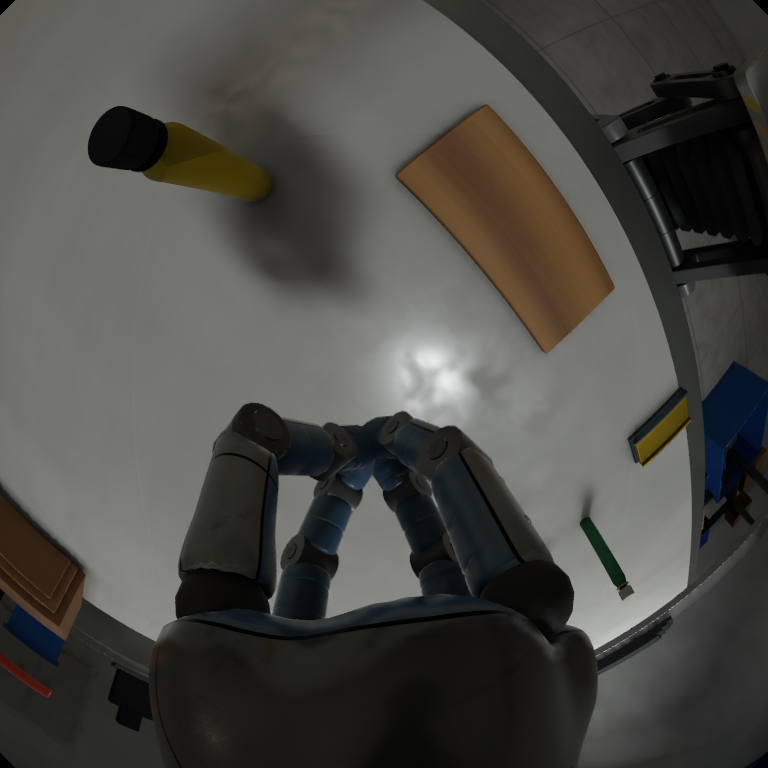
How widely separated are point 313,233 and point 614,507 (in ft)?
1.468

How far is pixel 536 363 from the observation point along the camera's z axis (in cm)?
22.4

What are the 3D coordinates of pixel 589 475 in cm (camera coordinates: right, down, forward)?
(21.9, 9.8, 28.5)

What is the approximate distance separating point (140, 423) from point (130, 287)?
122mm

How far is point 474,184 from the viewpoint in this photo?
0.161 m

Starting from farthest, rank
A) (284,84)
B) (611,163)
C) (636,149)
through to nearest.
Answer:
(636,149) → (611,163) → (284,84)

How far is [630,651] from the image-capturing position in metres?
1.216

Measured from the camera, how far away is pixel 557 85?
5.48 inches

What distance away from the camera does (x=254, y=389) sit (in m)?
0.221

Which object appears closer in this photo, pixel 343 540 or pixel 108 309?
pixel 108 309

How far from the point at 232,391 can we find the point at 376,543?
0.209 meters

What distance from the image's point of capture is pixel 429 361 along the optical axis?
0.718ft

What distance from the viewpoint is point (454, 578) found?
0.085m

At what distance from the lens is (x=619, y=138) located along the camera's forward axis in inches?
8.30

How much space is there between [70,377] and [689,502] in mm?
889

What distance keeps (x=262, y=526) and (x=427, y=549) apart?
0.219 ft

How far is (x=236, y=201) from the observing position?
0.164m

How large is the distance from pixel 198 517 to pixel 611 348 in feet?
0.945

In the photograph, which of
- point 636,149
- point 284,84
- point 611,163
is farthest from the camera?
point 636,149

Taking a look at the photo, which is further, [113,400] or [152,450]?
[152,450]

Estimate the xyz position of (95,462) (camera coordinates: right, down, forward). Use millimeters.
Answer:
(-323, 88, 249)

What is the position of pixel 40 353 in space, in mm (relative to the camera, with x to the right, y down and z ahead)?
(-349, -31, 190)

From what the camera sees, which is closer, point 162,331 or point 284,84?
point 284,84
